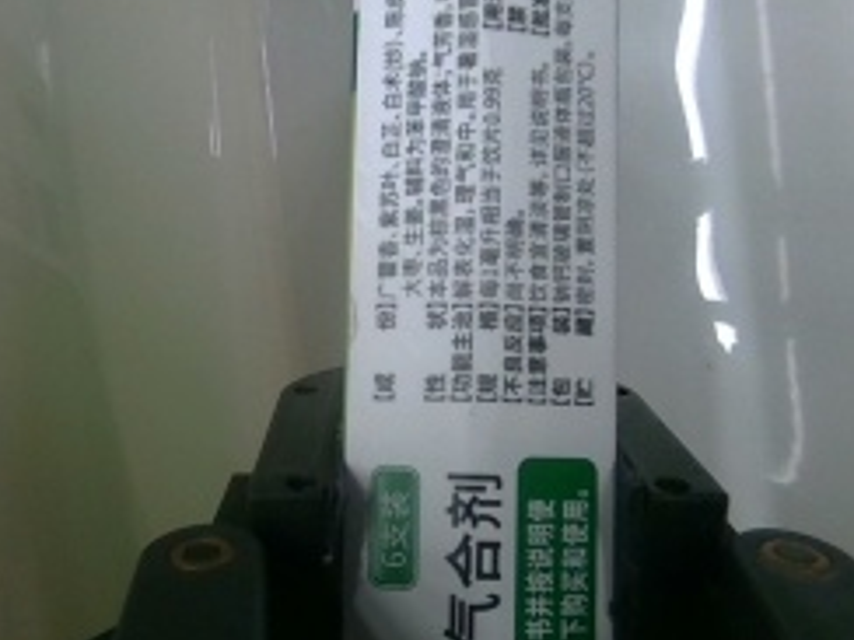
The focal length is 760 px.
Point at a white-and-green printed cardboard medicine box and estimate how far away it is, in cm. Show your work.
Position in the image: (477, 243)
Edge pixels: (344, 398), (614, 398)
Size in the image = 614 - 344 = 270 px
Actual size ≈ 3.0 cm
Depth = focal length * actual size / size in the image = 760 * 3.0 / 270 = 8.4 cm
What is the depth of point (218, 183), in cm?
19.5
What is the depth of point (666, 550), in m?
0.080
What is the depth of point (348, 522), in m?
0.083
